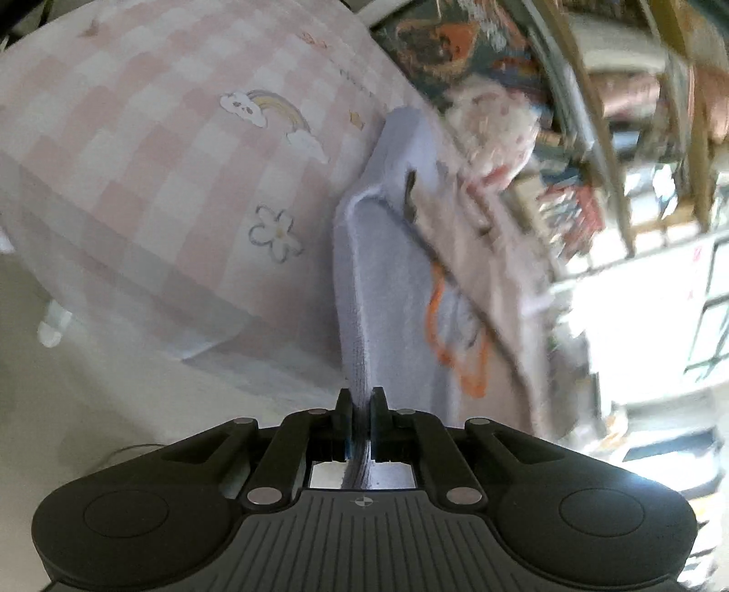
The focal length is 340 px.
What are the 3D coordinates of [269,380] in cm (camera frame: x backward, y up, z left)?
(-18.4, -3.7, 5.4)

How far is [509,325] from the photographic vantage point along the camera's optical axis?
1.484 ft

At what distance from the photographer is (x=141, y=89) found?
0.462 ft

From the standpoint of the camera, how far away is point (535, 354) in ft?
2.020

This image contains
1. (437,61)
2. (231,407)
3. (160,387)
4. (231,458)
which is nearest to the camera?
(231,458)

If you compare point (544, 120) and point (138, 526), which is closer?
point (138, 526)

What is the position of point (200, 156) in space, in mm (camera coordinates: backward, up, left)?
(-171, 95, 99)

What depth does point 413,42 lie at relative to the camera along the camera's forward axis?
1.473ft

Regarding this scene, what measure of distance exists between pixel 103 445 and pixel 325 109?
1.035 feet

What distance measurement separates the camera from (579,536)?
41mm

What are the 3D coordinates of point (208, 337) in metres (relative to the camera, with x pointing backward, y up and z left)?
(-0.162, -0.012, 0.081)

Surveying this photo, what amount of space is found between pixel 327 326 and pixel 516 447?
15.3cm

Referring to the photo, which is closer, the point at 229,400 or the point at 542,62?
the point at 229,400

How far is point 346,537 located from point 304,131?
0.915 feet

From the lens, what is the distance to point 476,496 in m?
0.058

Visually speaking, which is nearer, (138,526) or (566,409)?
(138,526)

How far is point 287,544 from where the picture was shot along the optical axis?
0.046 metres

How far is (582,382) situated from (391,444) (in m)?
0.750

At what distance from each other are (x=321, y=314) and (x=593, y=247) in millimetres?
1006

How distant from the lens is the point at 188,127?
0.546ft

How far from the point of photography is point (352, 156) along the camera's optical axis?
0.291 m

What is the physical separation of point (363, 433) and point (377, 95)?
0.421 m

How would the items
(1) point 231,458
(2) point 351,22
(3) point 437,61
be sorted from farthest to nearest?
(3) point 437,61, (2) point 351,22, (1) point 231,458
